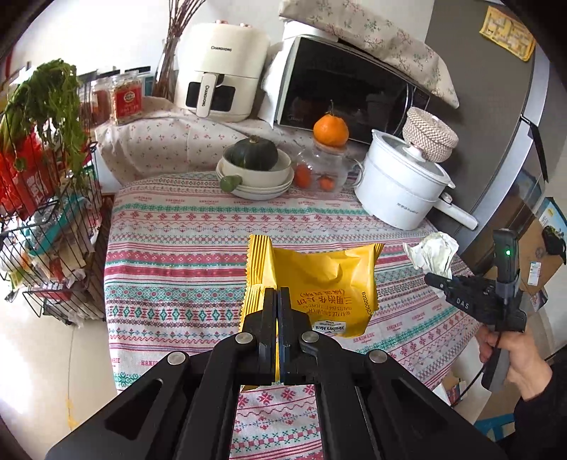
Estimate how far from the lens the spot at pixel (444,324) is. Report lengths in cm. about 30.5 cm
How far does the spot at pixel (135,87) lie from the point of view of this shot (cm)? about 35.9 cm
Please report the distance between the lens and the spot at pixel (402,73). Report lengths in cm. about 37.3 cm
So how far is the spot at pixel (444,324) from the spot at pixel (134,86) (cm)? about 87.8 cm
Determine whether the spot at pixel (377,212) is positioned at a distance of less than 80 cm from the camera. yes
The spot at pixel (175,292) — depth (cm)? about 25.7 cm
